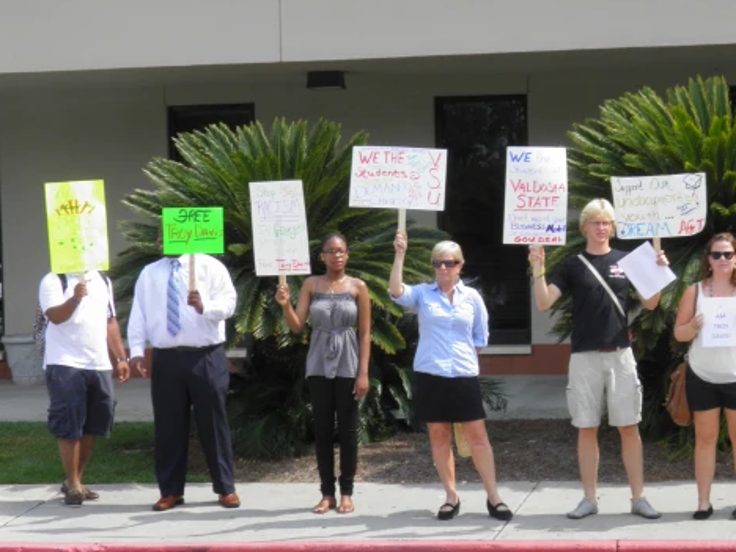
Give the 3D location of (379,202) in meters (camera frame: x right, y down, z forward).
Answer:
(0.08, -0.48, 9.06)

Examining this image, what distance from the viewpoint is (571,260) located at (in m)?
8.63

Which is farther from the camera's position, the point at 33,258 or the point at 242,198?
the point at 33,258

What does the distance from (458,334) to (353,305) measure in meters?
0.79

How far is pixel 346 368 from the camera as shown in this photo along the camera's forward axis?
9054 mm

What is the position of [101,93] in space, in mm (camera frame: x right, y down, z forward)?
(-3107, -2128, 16500)

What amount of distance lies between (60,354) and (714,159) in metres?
4.78

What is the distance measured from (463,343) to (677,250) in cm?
225

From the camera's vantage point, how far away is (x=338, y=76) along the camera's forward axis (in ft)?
49.4

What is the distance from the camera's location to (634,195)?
882cm

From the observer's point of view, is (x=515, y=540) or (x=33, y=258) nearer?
(x=515, y=540)

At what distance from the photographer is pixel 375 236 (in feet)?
36.1

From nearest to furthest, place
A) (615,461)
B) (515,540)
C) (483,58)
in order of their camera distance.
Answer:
(515,540) → (615,461) → (483,58)

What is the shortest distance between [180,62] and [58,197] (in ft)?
17.6

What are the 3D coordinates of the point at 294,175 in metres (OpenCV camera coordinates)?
(-0.56, -0.78, 10.85)

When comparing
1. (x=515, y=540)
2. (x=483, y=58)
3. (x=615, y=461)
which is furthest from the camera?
(x=483, y=58)

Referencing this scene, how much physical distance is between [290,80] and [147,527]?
7889 millimetres

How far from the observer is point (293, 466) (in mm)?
10898

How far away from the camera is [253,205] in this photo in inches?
368

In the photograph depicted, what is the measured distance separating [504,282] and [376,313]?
5159mm

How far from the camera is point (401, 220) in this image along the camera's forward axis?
9046 mm

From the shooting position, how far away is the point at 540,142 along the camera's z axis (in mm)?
15549

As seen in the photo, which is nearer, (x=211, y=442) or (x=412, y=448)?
(x=211, y=442)
